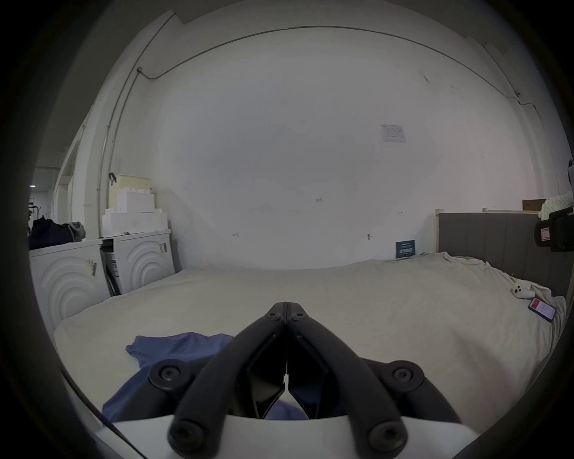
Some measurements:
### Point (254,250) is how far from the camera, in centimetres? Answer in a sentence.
In this image, the depth of point (254,250) is roughly 125.4 centimetres.

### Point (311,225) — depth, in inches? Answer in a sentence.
Seen from the camera, point (311,225) lies at a depth of 46.6 inches.

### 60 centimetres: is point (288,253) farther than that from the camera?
yes

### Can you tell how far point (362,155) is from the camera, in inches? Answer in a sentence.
Measured from the camera, point (362,155) is 43.2 inches away.

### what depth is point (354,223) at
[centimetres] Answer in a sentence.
In this image, the depth of point (354,223) is roughly 114.3 centimetres.

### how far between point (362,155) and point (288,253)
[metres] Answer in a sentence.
The estimated distance from point (288,253) to point (362,155) is 0.914 metres.

